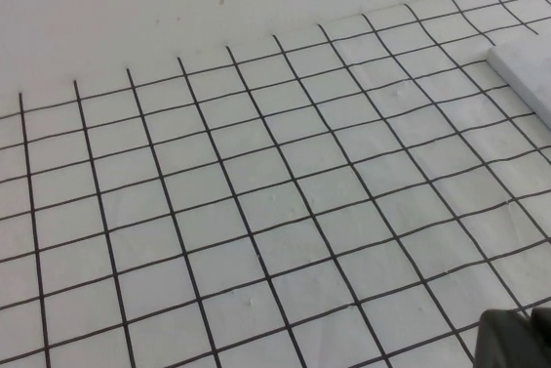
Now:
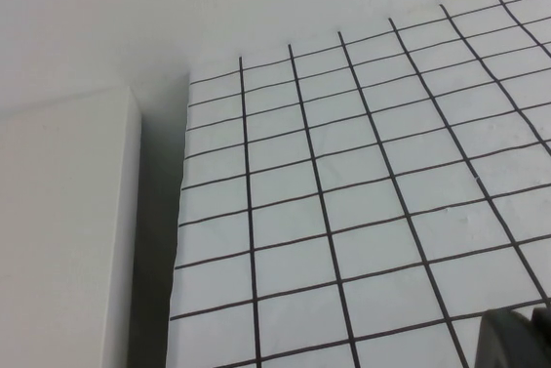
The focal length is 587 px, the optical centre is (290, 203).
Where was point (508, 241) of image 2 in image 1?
[283, 324]
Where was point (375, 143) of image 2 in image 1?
[169, 213]
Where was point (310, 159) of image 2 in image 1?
[103, 233]
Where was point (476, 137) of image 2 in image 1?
[259, 209]
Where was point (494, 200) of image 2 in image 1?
[273, 280]
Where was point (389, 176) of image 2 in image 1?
[182, 253]
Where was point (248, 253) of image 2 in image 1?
[40, 351]
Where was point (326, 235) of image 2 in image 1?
[121, 325]
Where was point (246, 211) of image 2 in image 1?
[36, 299]
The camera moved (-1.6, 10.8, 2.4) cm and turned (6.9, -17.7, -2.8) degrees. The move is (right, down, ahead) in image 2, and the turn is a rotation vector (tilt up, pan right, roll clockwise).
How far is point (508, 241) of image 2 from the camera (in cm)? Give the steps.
Match in image 1: (283, 324)
Lens distortion: small
Without the rotation = (283, 324) rotated by (-6.9, 17.7, 2.8) degrees = (464, 412)
Shift in y = 412 - 241 = 171 px
Pixels from centre = 412 - 203 = 209 px
Depth = (focal length * move down - pixels from centre * move ahead) / shift = (587 * 10.8 - 209 * 2.4) / 171 = (6339.6 - 501.6) / 171 = 5838 / 171 = 34.1 cm
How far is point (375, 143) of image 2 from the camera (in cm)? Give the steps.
Match in image 1: (169, 213)
Lens distortion: small
Without the rotation = (169, 213) rotated by (-6.9, 17.7, 2.8) degrees = (350, 283)
Shift in y = 283 - 143 = 140 px
Pixels from centre = 283 - 203 = 80 px
Depth = (focal length * move down - pixels from centre * move ahead) / shift = (587 * 10.8 - 80 * 2.4) / 140 = (6339.6 - 192) / 140 = 6147.6 / 140 = 43.9 cm
